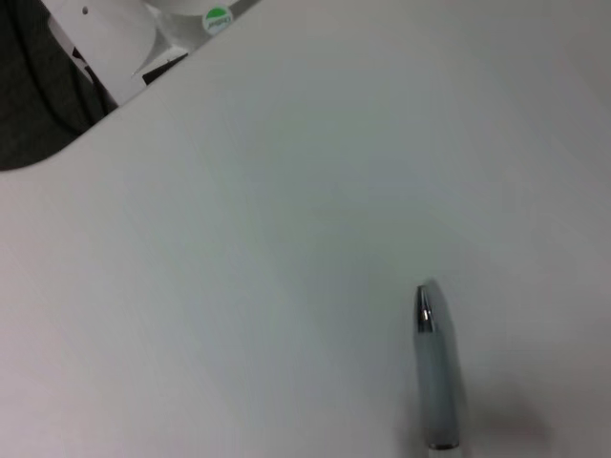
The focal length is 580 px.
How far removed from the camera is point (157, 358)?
0.215m

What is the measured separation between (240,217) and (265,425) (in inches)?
3.03

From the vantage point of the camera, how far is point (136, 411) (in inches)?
8.45

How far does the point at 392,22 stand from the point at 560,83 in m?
0.066

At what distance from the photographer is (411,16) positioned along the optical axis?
218mm

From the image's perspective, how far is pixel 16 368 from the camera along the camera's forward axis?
8.57 inches

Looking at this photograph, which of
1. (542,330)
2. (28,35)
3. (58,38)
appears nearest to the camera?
(542,330)

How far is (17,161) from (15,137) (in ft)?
0.139

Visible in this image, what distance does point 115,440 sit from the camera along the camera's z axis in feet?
0.703

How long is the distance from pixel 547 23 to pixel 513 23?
12 mm

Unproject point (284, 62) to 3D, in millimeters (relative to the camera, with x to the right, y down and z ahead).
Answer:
(-11, -64, 220)

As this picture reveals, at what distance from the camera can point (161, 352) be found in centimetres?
21.5

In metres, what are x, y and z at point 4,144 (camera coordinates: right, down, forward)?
(-0.543, -0.151, 1.031)

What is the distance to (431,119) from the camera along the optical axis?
215mm

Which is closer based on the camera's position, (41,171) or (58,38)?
(41,171)

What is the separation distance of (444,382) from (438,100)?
10.2cm

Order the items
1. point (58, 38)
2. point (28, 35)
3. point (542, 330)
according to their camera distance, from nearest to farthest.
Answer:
point (542, 330) → point (58, 38) → point (28, 35)

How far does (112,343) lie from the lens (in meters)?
0.217

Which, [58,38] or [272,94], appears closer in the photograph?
[272,94]

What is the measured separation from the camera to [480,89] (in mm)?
215

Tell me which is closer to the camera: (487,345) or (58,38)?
(487,345)

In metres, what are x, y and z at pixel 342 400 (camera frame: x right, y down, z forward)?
(0.011, 0.062, 0.211)

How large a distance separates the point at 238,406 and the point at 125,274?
6.5cm
